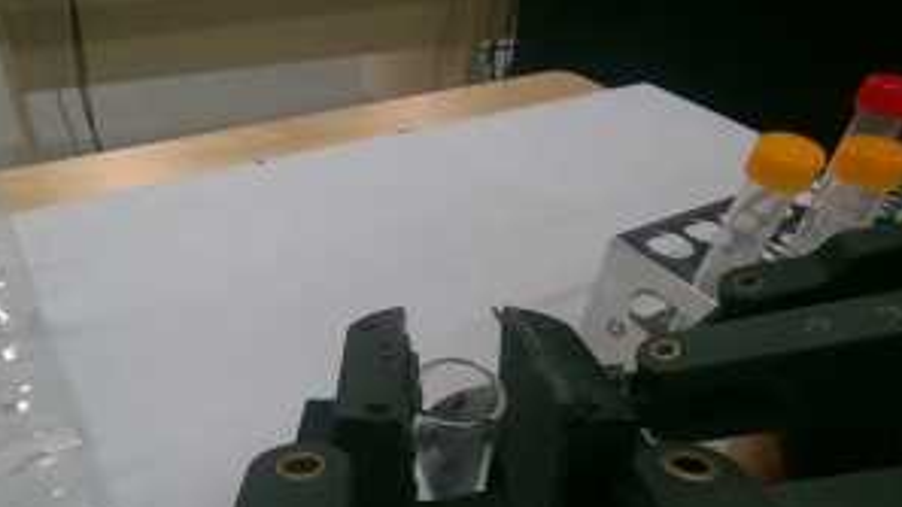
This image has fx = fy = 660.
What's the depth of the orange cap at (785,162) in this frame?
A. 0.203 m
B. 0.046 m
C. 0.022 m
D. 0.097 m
A
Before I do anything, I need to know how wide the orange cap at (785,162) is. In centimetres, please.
2.0 cm.
